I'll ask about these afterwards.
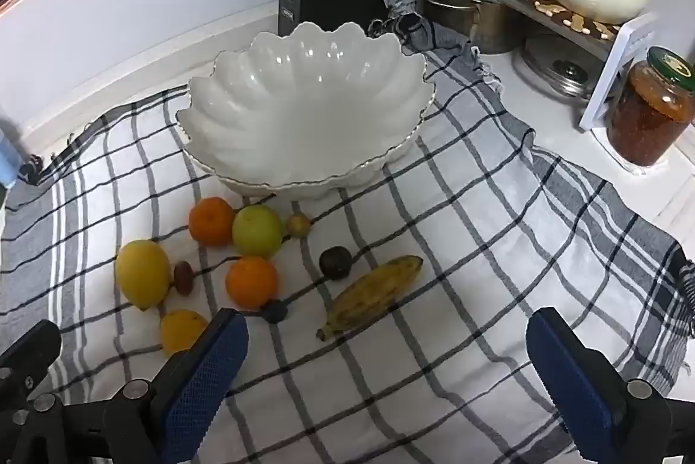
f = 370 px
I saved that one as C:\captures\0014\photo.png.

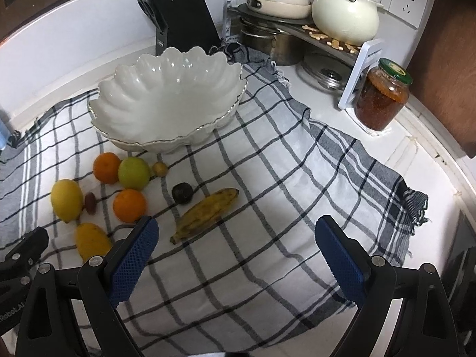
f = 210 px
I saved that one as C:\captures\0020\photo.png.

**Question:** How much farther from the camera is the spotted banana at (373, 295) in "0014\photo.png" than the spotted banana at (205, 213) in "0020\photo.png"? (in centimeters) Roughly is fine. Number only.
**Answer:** 5

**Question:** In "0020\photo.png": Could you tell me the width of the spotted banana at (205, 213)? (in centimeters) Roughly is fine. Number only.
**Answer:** 3

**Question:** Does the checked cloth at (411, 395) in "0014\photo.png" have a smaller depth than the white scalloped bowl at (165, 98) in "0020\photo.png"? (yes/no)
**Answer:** yes

